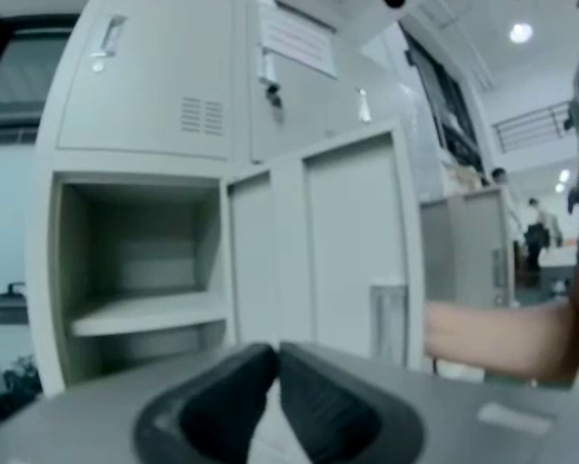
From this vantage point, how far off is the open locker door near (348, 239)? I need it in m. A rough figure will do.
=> approximately 0.23m
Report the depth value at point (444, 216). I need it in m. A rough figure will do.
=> approximately 0.58m
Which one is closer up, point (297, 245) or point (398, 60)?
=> point (297, 245)
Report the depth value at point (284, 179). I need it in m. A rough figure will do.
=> approximately 0.27m
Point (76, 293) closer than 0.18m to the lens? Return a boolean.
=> false
